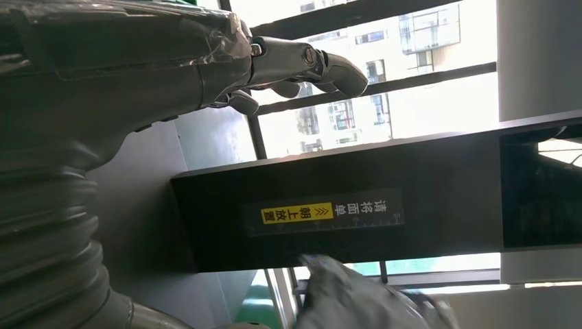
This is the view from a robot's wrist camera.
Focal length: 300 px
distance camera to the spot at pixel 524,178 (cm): 28.9
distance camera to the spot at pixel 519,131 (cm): 28.1
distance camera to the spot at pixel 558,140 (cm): 27.6
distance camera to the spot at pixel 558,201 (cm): 28.7
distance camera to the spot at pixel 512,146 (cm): 28.5
